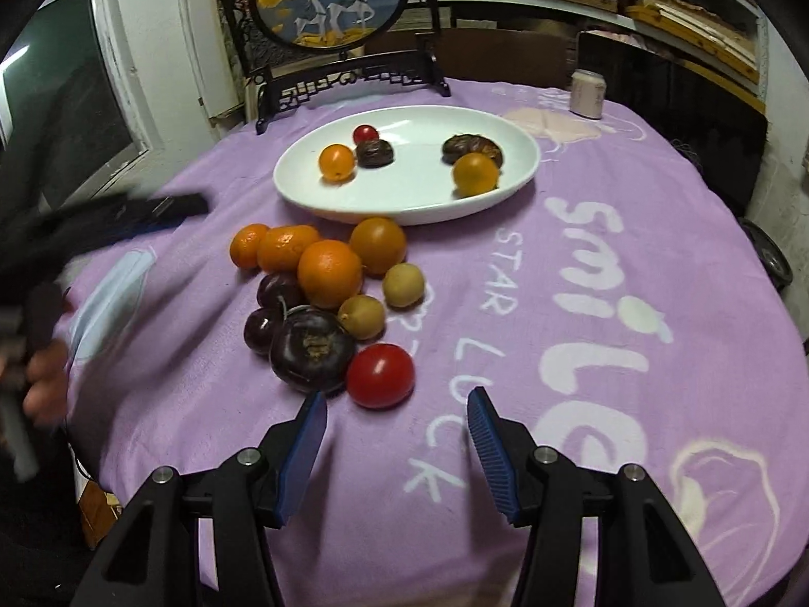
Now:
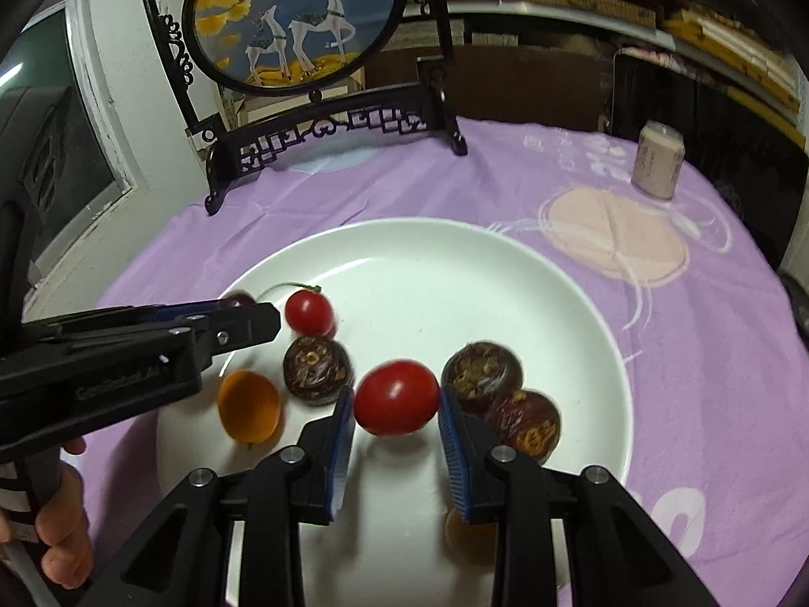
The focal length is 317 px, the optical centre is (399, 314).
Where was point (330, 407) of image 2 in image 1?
[381, 168]
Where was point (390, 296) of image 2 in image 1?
[409, 137]
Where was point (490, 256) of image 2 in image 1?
[463, 118]
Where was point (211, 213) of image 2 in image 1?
[259, 133]
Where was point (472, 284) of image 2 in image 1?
[454, 131]
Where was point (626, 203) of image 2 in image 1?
[558, 115]
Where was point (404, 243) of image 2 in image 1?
[415, 116]
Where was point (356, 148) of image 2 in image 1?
[369, 94]
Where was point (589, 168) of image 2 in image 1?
[537, 102]
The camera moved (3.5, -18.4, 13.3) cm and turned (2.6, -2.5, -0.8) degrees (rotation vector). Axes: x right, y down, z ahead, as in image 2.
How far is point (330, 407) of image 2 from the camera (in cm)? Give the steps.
Same point in image 1: (381, 168)
Lens distortion: too large to triangulate
Depth by eye ≈ 16.7 cm
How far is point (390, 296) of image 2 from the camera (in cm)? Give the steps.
Same point in image 1: (409, 137)
Lens distortion: too large to triangulate
Depth by eye ≈ 21.2 cm
